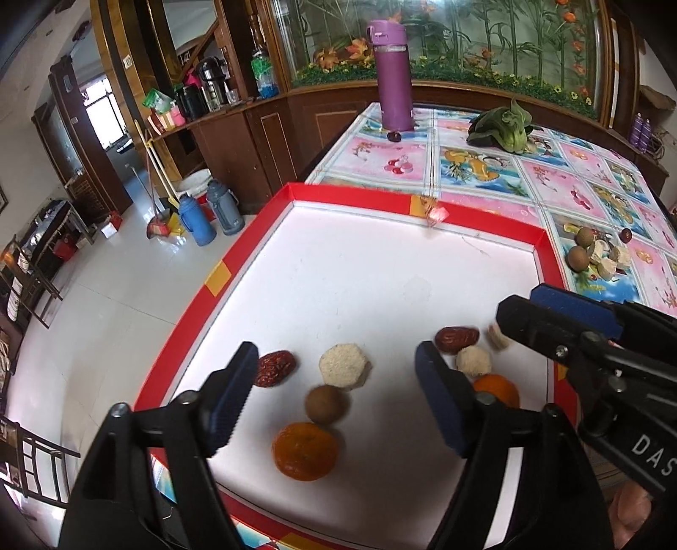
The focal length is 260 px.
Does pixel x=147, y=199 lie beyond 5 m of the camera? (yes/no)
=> no
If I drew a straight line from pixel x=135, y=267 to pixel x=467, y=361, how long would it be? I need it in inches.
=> Going straight from pixel x=135, y=267 to pixel x=467, y=361 covers 86.8 in.
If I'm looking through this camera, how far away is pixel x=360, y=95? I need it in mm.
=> The z-distance from the camera to pixel x=360, y=95 is 1026 mm.
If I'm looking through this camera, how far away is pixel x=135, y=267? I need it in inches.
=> The camera is separated from pixel x=135, y=267 by 62.7 in.
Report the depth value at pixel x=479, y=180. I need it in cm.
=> From the viewpoint of this photo, pixel x=479, y=180 is 28.4 cm away.
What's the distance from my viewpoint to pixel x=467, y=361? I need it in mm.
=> Relative to the camera, pixel x=467, y=361 sits at a depth of 130 mm.
